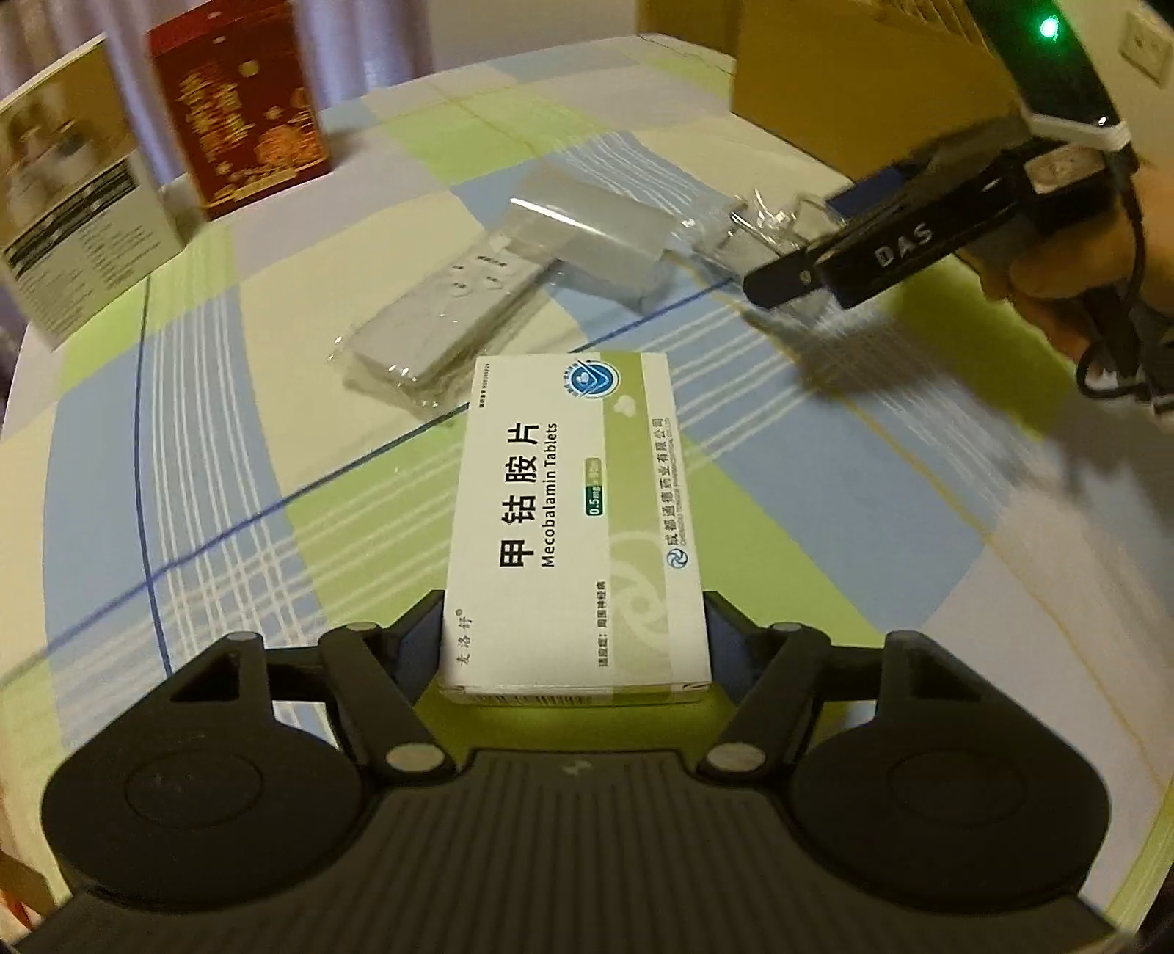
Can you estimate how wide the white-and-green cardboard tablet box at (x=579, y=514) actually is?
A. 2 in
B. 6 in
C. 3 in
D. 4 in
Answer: C
